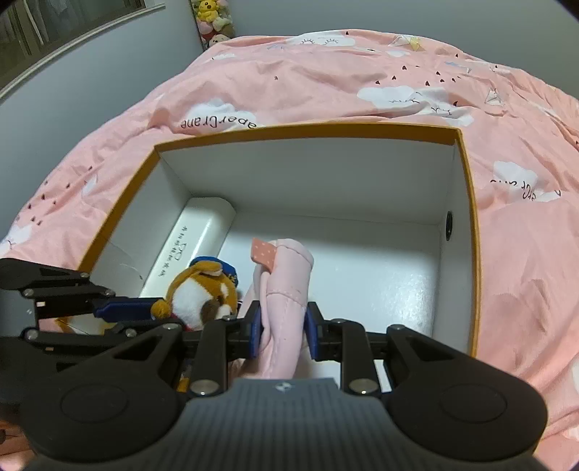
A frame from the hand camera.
What's the distance from my viewpoint to the spot at pixel 353,281? (in centimetres)
=> It's about 24.1 cm away.
Tell me how far into the scene the spot at pixel 383,67 sits, measured from the camera. (in centimetres)
=> The depth is 48.3 cm.
If I drew a straight line from the spot at pixel 317,16 to the spot at pixel 383,67, how long would it be? (in centimetres)
=> The distance is about 149.1 cm.
Let me check the distance from the spot at pixel 353,281 to the spot at pixel 207,149. (in centimetres)
=> 18.7 cm
closer to camera: the spot at pixel 158,147 or the spot at pixel 490,141?
=> The spot at pixel 158,147 is closest.
How much farther from the viewer is the spot at pixel 459,115 than the spot at pixel 207,149? (in centimetres)
=> 15.3 cm behind.
Camera-to-spot at pixel 317,16 range? (in centimetres)
=> The spot at pixel 317,16 sits about 138.2 cm away.
